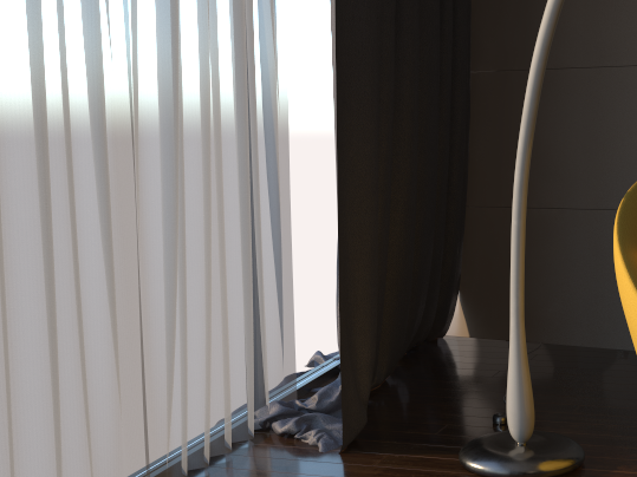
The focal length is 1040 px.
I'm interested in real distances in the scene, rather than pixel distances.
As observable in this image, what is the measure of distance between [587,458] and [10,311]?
1785mm

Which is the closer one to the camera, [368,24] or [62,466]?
[62,466]

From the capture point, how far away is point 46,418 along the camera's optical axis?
2.67m

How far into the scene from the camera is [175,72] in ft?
10.4

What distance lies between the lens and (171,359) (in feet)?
10.5

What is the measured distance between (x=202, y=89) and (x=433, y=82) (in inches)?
58.3

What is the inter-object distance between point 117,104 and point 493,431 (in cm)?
170

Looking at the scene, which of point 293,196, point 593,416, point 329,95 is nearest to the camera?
point 593,416

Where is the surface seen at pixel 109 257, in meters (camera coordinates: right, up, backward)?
(-0.53, -0.05, -2.88)

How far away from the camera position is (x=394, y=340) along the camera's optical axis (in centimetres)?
439

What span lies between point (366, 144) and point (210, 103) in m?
0.56

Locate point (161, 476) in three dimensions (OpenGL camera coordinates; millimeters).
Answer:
(-450, -700, -3205)

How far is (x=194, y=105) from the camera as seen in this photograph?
3.37 meters

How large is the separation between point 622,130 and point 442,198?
94 cm

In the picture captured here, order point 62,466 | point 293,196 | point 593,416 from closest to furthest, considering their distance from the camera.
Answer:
point 62,466 → point 593,416 → point 293,196

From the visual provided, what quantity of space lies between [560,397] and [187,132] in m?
1.82

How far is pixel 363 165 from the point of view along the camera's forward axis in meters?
3.70

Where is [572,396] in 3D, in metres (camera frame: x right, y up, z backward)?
(1.02, -0.64, -4.11)

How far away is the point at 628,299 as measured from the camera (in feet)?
9.14

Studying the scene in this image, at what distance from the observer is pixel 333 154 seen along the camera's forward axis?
4746 millimetres

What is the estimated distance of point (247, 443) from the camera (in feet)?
12.2

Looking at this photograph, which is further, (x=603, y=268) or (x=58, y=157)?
(x=603, y=268)

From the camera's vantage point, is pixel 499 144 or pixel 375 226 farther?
pixel 499 144
